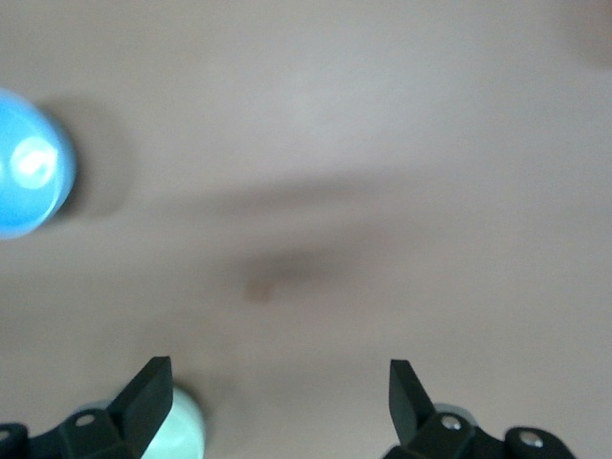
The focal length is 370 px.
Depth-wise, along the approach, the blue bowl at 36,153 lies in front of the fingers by 244 millimetres.
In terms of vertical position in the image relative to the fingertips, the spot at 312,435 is further down.
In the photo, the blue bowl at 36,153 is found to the left of the gripper.
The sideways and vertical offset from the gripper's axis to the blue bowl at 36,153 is 276 millimetres to the left and 115 millimetres up.
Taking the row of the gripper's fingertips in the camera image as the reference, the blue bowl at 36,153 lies above it.
